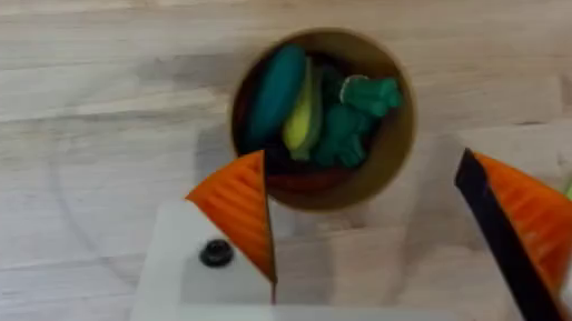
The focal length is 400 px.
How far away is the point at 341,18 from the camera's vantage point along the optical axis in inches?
13.14

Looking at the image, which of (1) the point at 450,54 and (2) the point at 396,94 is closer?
(2) the point at 396,94

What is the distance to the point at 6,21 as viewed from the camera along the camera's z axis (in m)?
0.30

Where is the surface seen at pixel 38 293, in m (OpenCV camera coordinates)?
(-0.203, 0.110, 0.321)

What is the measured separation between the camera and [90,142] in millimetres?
316

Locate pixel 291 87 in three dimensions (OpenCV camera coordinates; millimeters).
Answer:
(3, -47, 262)

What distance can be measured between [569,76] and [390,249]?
217 millimetres

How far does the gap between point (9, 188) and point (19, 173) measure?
14 mm

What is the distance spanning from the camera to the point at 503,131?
36.1 centimetres

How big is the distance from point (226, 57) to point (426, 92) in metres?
0.17

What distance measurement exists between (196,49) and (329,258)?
0.21 metres

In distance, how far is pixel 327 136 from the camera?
301 millimetres

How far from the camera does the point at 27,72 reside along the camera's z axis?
30.7 centimetres

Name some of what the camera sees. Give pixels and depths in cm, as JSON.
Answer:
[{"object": "dark green vegetable", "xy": [277, 89], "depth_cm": 26.1}, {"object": "bucket", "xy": [322, 119], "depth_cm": 29.8}]

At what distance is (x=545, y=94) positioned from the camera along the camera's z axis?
0.36m

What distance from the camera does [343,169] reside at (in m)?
0.32
